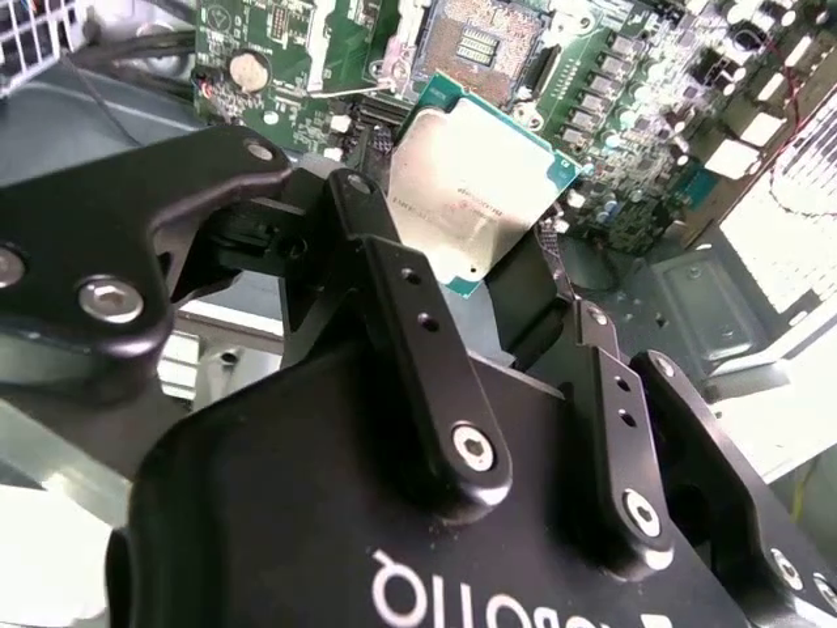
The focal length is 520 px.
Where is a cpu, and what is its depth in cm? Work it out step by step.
Location: (470, 182)
Edges: (395, 146), (524, 232)
Span in pixels = √((524 − 395)² + (232 − 146)²) = 155 px
Real span ≈ 4.6 cm
Depth = focal length × real span / span in pixels = 520 × 4.6 / 155 = 15.4 cm
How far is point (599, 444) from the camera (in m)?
0.084
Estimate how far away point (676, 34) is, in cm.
26.4
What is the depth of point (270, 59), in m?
0.279
